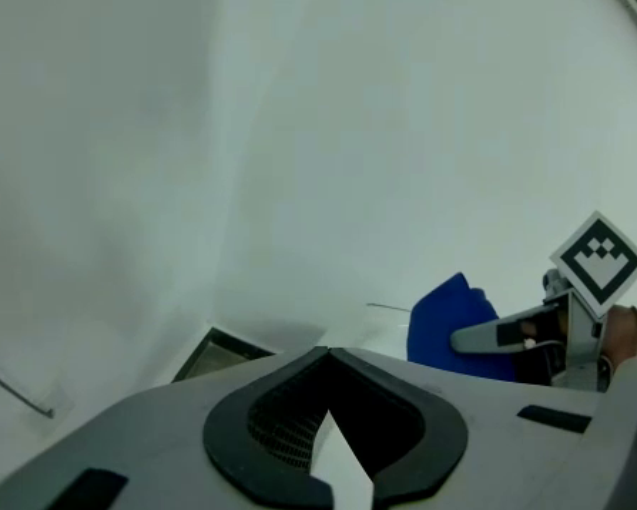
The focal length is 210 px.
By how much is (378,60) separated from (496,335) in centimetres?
67.1

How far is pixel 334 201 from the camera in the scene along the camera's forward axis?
0.603 metres

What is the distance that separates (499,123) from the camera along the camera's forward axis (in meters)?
0.462

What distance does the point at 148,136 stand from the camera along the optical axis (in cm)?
23.5

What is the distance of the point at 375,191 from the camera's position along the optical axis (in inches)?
22.92

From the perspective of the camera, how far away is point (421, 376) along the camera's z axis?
78 mm

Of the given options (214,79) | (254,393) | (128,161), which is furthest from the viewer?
(214,79)

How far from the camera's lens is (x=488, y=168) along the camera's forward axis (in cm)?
51.8

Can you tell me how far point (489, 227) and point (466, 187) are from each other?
0.529 feet

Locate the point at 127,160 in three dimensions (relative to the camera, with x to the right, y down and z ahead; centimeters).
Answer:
(-25.8, -12.4, 21.9)

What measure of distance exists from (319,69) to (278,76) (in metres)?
0.117

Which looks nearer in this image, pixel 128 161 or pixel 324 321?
pixel 128 161

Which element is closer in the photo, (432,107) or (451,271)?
(432,107)

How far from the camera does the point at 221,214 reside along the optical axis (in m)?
0.600

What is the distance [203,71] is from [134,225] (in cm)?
27.6

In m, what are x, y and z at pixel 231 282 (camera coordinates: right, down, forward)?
(-0.307, 0.100, 0.731)

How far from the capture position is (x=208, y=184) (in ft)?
1.526

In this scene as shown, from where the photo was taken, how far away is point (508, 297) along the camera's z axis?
0.662 meters

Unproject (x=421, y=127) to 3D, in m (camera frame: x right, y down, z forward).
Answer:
(0.283, -0.351, 0.503)

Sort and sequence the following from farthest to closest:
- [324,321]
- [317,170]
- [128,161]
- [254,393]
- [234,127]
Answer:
[324,321] → [317,170] → [234,127] → [128,161] → [254,393]

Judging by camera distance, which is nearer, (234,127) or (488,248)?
(234,127)

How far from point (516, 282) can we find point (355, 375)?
0.919 meters

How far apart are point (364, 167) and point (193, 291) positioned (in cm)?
61.5
